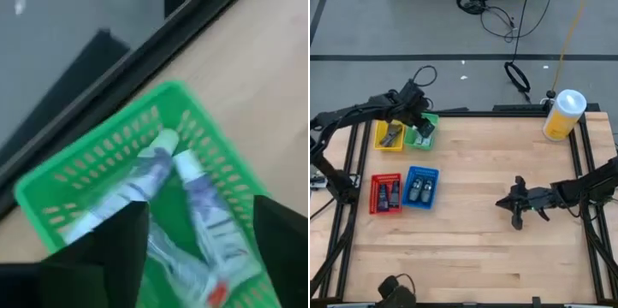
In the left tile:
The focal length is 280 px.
I need to line up with the green tray at 69,185. How far sideways? Use a full sentence.
Answer:
With respect to the gripper tips, the lateral displacement of the green tray at 69,185 is 0.075 m to the left.
How far must you still advance to be level with the green tray at 69,185? Use a full sentence.
Answer:
The green tray at 69,185 lies ahead of the gripper tips, along the gripper axis, by 0.058 m.
